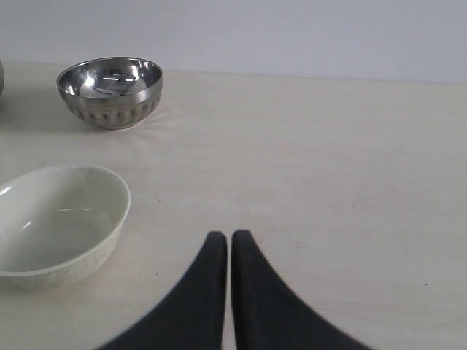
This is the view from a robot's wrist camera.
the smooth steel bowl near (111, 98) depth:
45.1 cm
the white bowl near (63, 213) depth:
36.8 cm
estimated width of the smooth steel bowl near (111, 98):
12.6 cm
